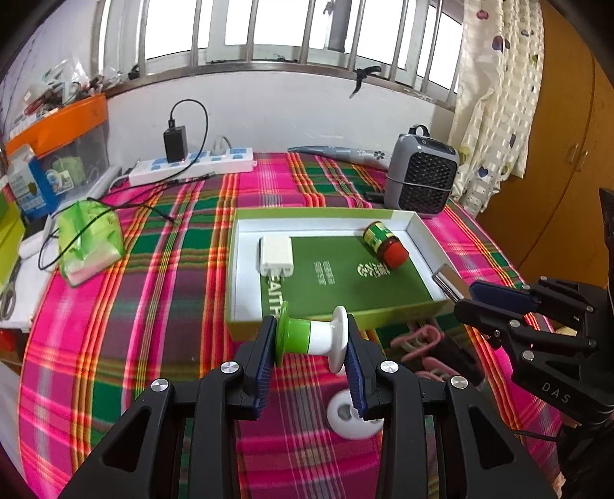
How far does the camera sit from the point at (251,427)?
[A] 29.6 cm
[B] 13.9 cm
[B] 13.9 cm
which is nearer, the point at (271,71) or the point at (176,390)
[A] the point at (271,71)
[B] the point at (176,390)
[B] the point at (176,390)
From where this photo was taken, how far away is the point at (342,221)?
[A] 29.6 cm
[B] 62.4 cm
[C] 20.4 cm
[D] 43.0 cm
[A] 29.6 cm
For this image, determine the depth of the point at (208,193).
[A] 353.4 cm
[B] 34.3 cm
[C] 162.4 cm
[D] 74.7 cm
[B] 34.3 cm
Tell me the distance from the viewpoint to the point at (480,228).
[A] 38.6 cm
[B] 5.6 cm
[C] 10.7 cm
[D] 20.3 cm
[A] 38.6 cm
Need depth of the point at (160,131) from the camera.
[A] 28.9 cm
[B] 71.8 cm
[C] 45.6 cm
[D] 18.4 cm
[C] 45.6 cm
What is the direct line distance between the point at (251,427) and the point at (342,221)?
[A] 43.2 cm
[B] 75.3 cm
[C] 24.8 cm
[C] 24.8 cm
